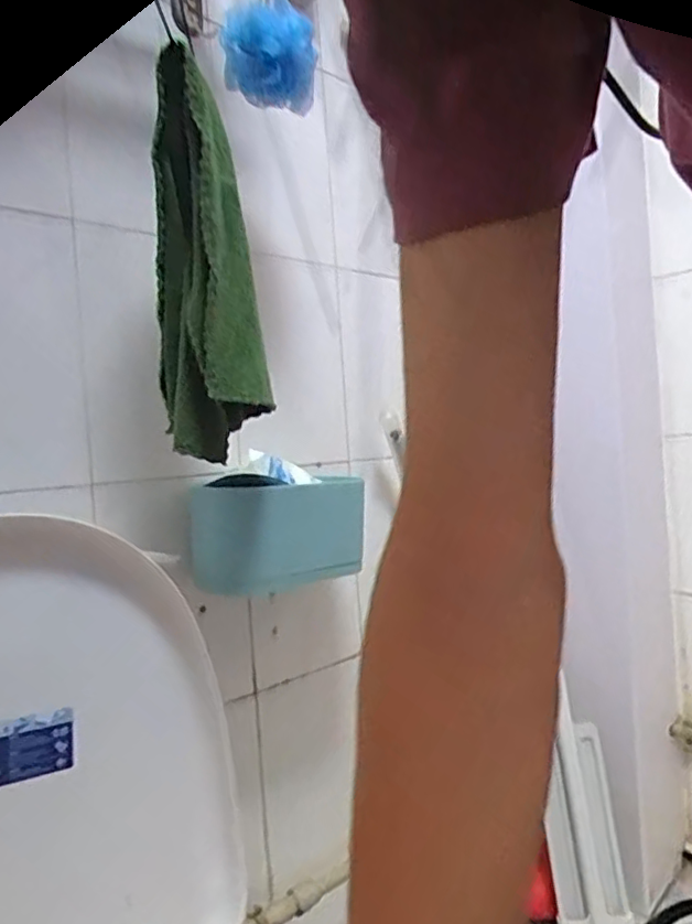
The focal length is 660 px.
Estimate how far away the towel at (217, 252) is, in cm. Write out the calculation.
Edges: (158, 55), (225, 463)
True size: about 41.1 cm
Apparent size = sqrt((225 - 158)^2 + (463 - 55)^2) = 413 px
Depth = focal length * true size / apparent size = 660 * 41.1 / 413 = 65.7 cm
